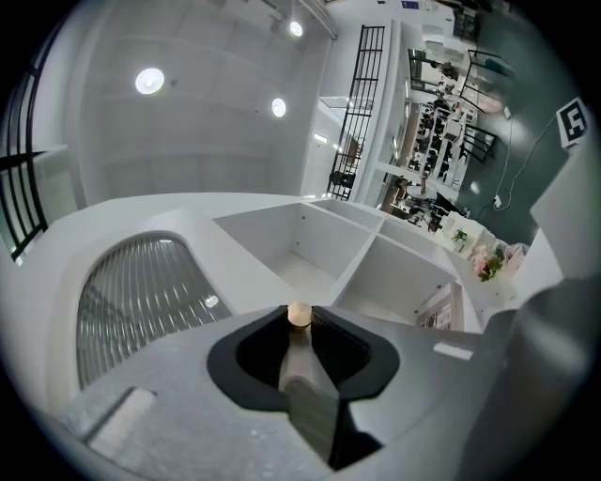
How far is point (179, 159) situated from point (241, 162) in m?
1.895

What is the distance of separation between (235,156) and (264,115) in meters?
1.708

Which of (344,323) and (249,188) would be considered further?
(249,188)

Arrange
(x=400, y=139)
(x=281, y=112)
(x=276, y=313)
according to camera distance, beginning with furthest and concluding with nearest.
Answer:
(x=400, y=139)
(x=281, y=112)
(x=276, y=313)

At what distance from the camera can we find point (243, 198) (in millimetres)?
1332

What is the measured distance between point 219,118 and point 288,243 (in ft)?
15.161

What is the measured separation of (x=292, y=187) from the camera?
18.377 feet

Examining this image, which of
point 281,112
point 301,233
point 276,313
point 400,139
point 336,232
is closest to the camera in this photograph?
point 276,313

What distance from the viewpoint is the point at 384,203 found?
5152 mm

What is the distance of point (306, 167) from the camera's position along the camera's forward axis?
5108mm

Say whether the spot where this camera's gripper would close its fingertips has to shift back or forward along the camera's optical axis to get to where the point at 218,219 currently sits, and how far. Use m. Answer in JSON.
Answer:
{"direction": "forward", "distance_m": 0.218}

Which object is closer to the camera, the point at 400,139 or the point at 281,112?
the point at 281,112

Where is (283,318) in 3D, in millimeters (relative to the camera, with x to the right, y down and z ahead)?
(-13, 60, 98)

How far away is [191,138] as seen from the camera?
8.816 feet

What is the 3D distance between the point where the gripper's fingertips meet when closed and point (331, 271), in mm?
484

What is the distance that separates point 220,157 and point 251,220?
14.794 ft

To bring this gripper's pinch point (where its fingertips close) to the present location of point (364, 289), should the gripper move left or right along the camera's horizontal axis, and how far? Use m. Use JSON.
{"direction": "right", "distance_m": 0.236}

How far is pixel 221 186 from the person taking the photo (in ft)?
13.201

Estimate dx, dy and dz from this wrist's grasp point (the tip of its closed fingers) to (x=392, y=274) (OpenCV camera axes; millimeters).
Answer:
(303, 67, 310)

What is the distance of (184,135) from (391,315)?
4871mm

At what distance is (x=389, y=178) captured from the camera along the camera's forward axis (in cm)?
461.6

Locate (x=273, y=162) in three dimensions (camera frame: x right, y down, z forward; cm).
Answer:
(-100.8, -288.8, 495.9)

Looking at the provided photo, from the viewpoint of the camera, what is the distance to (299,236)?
2.047 ft

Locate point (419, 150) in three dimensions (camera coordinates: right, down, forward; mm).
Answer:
(3471, -2580, 3011)

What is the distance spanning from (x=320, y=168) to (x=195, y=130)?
455.9 cm

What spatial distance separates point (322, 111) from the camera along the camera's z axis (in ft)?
13.856

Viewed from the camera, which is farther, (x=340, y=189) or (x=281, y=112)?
(x=340, y=189)
